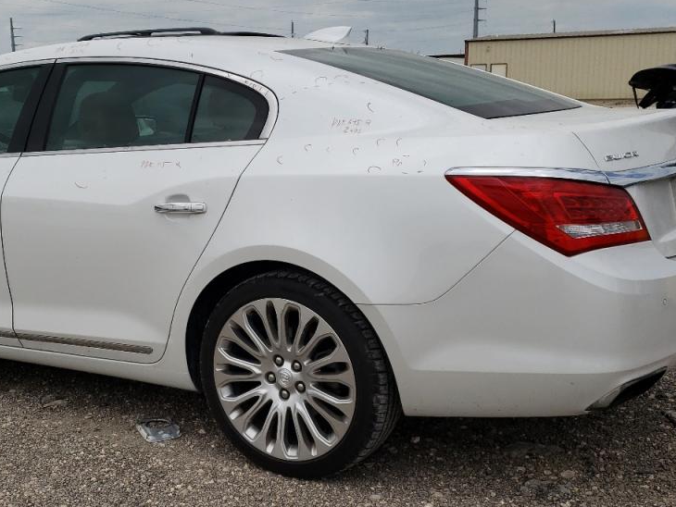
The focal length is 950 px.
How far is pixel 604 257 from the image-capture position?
2953mm

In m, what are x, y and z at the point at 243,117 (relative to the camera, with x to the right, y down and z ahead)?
(-0.35, -0.50, 3.49)

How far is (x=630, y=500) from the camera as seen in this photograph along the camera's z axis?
11.0ft

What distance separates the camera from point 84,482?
3.44 metres

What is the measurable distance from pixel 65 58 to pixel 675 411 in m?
2.99

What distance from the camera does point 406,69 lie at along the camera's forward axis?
12.6ft

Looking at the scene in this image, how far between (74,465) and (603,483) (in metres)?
1.96

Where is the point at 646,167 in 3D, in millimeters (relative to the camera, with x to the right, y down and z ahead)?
(990, -274, 3188)

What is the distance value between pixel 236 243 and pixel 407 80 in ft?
3.04

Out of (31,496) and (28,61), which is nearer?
(31,496)

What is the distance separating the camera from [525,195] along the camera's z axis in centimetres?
293

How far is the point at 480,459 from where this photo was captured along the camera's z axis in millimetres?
3667

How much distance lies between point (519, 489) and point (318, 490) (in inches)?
28.1

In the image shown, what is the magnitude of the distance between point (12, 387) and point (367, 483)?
1997 millimetres

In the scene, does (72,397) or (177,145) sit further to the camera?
(72,397)

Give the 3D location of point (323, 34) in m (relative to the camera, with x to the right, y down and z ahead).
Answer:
(-0.07, -1.01, 4.45)

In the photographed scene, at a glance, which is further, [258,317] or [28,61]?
[28,61]

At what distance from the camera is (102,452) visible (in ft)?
12.2

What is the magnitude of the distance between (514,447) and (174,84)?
1939 mm

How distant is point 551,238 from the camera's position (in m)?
2.92

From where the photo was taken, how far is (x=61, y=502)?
10.7 ft
